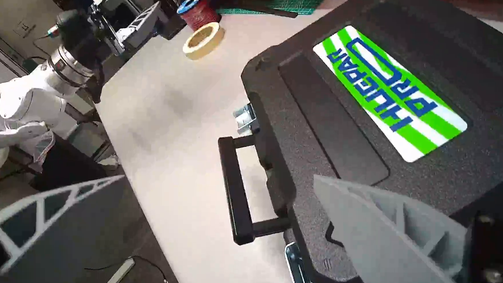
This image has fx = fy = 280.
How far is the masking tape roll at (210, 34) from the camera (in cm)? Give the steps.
Actual size: about 11.1 cm
Edges: (185, 55), (221, 27)
Size in the image = sqrt((221 - 185)^2 + (55 - 27)^2) = 46 px
Distance = focal length * actual size / size in the image = 280 * 11.1 / 46 = 67.6 cm
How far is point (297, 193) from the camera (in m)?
0.184
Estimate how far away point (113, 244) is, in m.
1.815
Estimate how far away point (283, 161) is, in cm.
21.3
